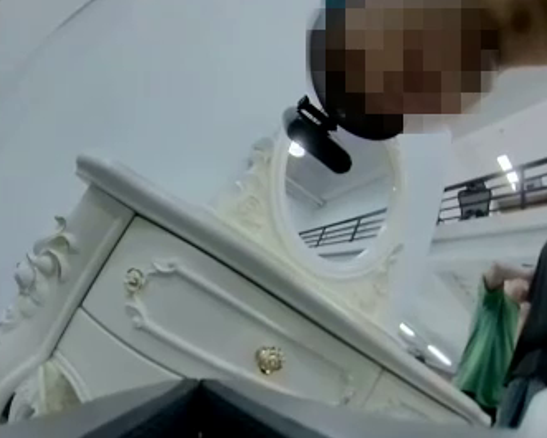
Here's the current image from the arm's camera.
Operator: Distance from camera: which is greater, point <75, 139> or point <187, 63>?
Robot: point <187, 63>
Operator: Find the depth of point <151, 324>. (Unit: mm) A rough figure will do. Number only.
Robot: 201
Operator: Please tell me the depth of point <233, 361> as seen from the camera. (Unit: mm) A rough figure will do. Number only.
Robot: 230
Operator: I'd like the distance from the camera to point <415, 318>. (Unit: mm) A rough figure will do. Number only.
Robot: 935
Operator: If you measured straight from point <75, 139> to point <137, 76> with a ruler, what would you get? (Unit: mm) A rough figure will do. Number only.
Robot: 283
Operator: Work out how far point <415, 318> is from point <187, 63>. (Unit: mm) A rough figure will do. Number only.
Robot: 1224
